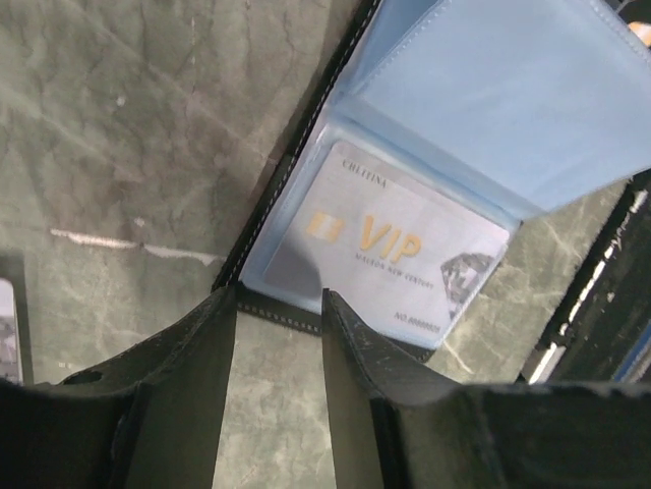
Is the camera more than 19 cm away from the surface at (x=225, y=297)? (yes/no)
no
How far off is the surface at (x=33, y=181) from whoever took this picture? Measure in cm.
11.9 cm
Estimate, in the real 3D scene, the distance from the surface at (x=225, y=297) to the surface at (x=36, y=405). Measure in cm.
8.9 cm
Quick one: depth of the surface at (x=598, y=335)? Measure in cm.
23.9 cm
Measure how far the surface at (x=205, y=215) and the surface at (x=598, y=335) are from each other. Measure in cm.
21.5 cm
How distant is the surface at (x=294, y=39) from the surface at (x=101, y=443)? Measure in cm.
11.6 cm
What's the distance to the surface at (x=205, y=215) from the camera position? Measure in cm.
14.1 cm
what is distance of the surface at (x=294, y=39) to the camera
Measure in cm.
12.9 cm
